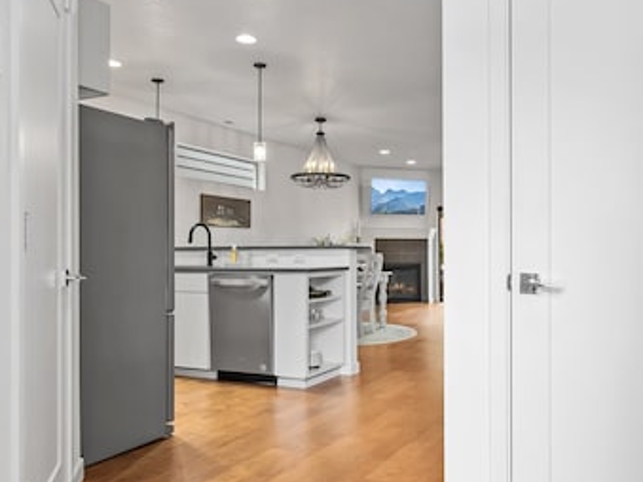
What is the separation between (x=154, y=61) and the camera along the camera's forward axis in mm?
5773

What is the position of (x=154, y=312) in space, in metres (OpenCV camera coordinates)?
(-0.89, 0.39, 3.43)

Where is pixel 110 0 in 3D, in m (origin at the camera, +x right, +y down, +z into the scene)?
(-1.40, -1.63, 4.41)

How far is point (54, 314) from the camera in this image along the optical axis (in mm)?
2339

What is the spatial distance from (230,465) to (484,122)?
202 cm

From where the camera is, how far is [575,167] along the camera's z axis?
5.80 feet

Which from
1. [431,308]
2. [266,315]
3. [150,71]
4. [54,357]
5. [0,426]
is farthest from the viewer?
[431,308]

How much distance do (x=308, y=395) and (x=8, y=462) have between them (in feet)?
9.57

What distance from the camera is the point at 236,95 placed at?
695cm

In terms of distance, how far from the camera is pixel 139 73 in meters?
6.16

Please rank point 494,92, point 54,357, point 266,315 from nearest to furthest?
point 494,92 < point 54,357 < point 266,315

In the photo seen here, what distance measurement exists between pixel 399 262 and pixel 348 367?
24.7 feet

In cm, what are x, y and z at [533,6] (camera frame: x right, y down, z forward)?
(66, -73, 183)

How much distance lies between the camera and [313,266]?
493cm

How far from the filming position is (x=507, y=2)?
186 centimetres

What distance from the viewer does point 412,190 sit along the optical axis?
40.7ft

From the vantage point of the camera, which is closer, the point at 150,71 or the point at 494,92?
the point at 494,92

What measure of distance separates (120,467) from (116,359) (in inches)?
20.2

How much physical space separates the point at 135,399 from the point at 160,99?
4.70 m

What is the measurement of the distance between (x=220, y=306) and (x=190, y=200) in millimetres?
3214

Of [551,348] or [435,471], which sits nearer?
[551,348]

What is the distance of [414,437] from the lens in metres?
3.28

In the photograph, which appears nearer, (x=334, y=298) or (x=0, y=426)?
(x=0, y=426)
